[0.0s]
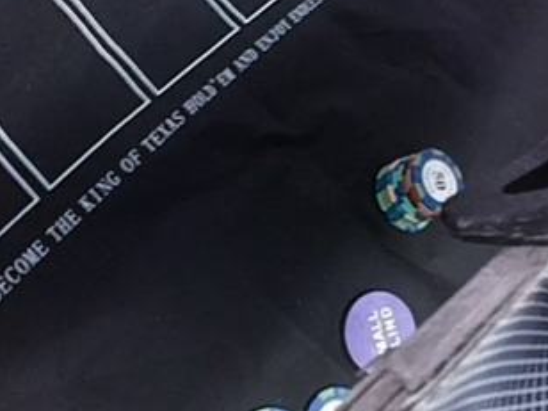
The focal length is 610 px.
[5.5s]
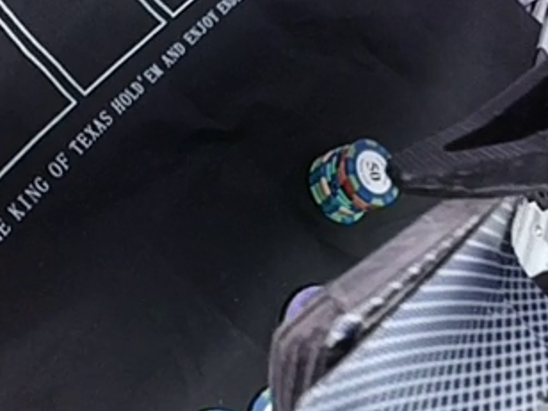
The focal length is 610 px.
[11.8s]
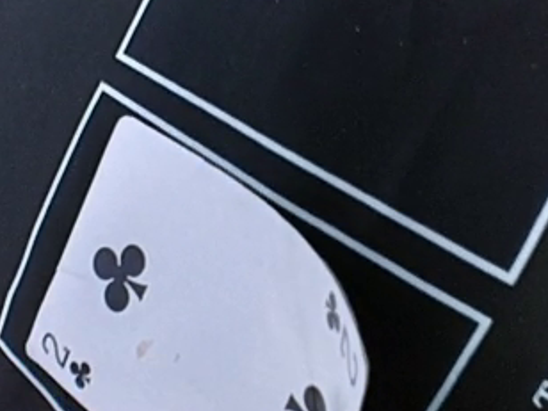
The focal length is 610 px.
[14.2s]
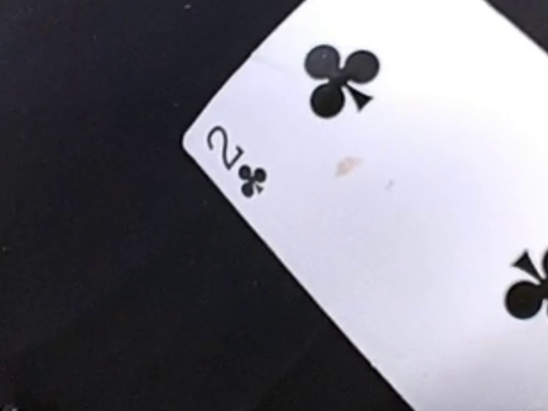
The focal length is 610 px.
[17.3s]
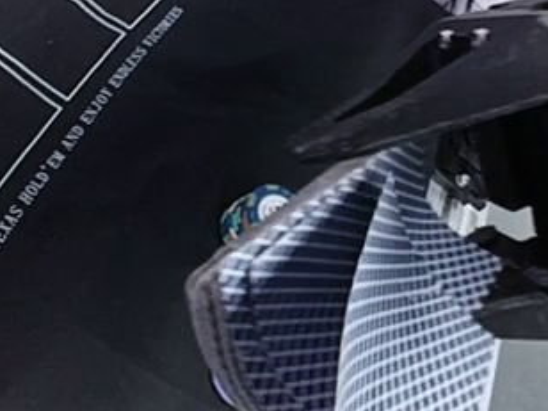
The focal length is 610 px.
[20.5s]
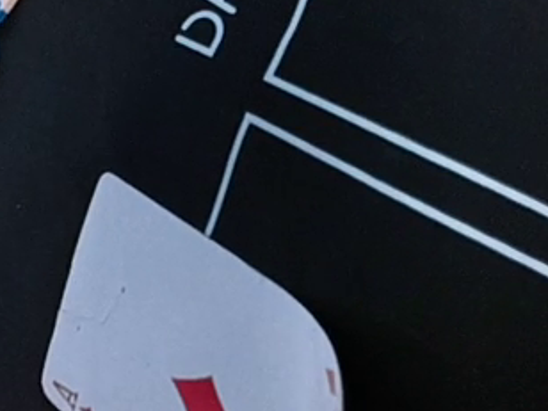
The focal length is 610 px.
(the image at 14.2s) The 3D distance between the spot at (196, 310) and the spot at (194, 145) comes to 3.3cm.
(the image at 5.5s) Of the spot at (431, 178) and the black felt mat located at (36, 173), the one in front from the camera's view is the spot at (431, 178).
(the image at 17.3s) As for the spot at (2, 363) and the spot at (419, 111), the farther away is the spot at (2, 363).
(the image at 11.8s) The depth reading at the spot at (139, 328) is 12.0cm.
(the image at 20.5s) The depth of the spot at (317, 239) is 10.1cm.
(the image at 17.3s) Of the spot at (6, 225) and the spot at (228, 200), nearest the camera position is the spot at (6, 225).
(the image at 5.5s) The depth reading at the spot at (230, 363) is 29.1cm.
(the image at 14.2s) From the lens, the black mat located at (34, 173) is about 13.3cm away.
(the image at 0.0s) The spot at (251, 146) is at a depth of 32.2cm.
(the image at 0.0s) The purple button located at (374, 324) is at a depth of 32.3cm.
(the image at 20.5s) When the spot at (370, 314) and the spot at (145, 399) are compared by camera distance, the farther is the spot at (145, 399).
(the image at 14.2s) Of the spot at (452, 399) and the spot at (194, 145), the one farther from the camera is the spot at (194, 145).
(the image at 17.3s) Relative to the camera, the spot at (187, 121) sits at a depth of 39.3cm.
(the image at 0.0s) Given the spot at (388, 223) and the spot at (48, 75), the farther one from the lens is the spot at (388, 223).
